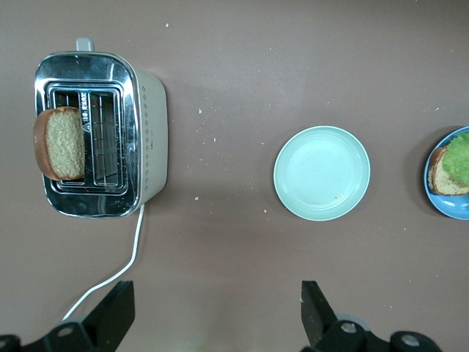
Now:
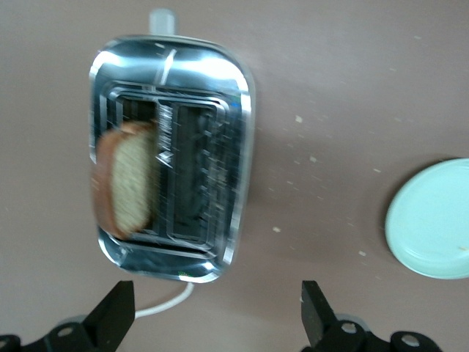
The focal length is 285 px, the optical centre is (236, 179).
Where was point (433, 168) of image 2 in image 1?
[298, 136]
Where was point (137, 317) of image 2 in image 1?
[91, 290]
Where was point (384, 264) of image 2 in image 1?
[283, 217]
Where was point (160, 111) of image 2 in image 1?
[80, 97]
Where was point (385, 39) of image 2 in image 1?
[249, 51]
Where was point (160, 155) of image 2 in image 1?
[83, 126]
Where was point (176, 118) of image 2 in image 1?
[94, 101]
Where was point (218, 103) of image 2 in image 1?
[119, 88]
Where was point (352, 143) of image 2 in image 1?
[241, 125]
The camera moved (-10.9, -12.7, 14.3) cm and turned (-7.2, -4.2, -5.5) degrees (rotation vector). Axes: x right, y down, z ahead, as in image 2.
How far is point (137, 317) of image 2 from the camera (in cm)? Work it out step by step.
In image 1: (91, 290)
Lens distortion: small
Corrected for the turn = (91, 290) rotated by (7.2, 4.2, 5.5) degrees = (113, 235)
Parallax in y = 235 - 317 = -82 px
Pixels from centre = 235 - 179 = 56 px
Depth = (focal length × move down - pixels from centre × move ahead) / parallax = (285 × (-12.7) - 56 × 14.3) / (-82) = (-3619.5 - 800.8) / (-82) = -4420.3 / (-82) = 53.9 cm
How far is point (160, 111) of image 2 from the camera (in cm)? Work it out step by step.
In image 1: (80, 97)
Lens distortion: small
Corrected for the turn = (80, 97) rotated by (7.2, 4.2, 5.5) degrees = (110, 46)
Parallax in y = 46 - 111 = -65 px
Pixels from centre = 46 - 179 = -133 px
Depth = (focal length × move down - pixels from centre × move ahead) / parallax = (285 × (-12.7) - (-133) × 14.3) / (-65) = (-3619.5 - (-1901.9)) / (-65) = -1717.6 / (-65) = 26.4 cm
